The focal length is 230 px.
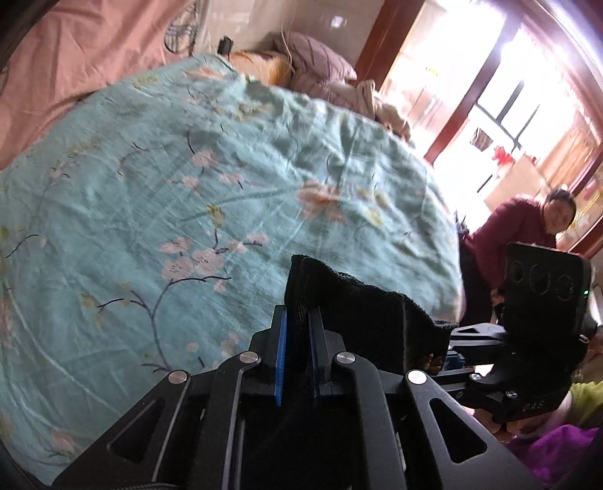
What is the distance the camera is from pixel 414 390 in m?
0.06

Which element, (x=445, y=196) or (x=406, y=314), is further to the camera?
(x=445, y=196)

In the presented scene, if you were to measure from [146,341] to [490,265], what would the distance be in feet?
3.96

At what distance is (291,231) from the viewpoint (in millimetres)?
221

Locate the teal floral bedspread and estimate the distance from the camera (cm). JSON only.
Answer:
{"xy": [158, 196], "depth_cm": 20.0}

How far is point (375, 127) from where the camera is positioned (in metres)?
0.39

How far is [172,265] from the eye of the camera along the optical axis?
174 mm

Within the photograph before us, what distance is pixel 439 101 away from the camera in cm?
129.5

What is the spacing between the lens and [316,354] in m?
0.08

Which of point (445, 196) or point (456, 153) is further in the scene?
point (456, 153)

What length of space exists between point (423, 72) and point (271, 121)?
1745mm

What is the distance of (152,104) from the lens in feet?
0.89

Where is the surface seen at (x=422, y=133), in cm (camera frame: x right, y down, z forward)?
(109.8, -103.7, 162.6)

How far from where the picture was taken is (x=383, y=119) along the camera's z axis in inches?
44.99

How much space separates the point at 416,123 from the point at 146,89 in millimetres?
2014

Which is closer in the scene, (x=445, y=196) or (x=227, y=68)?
(x=445, y=196)

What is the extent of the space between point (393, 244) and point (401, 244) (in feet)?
0.04

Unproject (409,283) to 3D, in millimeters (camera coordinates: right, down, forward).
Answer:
(118, 32, 221)
